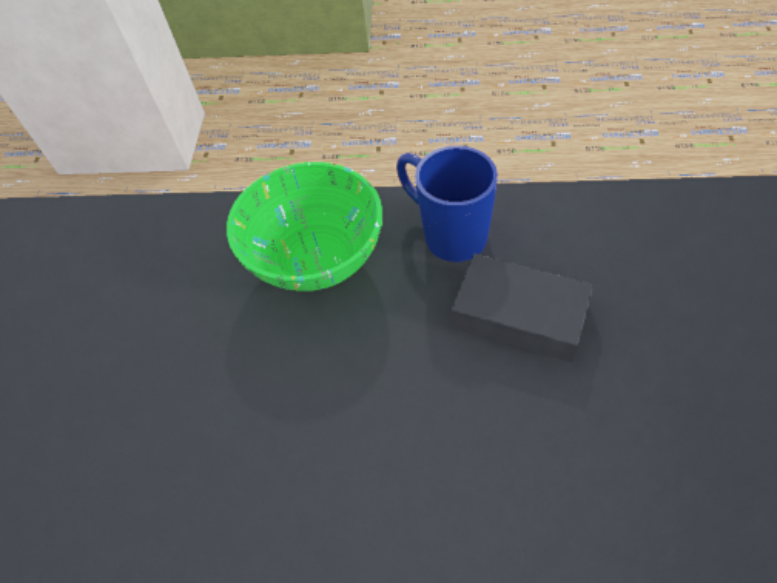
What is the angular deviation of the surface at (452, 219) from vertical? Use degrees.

3

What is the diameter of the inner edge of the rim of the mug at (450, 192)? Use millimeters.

65

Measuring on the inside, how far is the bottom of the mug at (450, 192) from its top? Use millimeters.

81

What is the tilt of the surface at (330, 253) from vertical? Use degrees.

90

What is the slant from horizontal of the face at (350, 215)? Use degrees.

53

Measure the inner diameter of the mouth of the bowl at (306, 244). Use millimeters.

129

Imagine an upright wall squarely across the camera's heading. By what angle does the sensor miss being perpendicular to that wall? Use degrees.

35

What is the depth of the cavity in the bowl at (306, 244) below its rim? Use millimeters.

63

